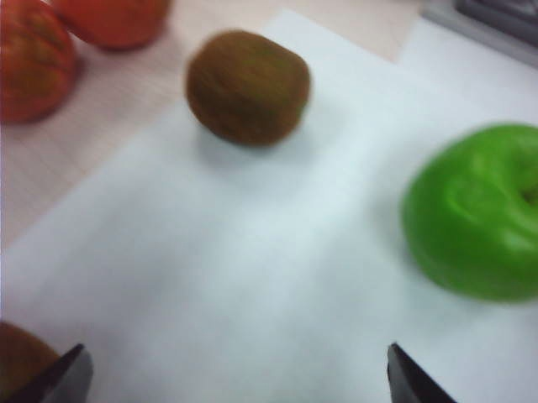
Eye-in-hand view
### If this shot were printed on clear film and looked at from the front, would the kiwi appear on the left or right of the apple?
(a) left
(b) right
a

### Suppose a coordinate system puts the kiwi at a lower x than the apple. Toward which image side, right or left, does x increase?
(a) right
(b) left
a

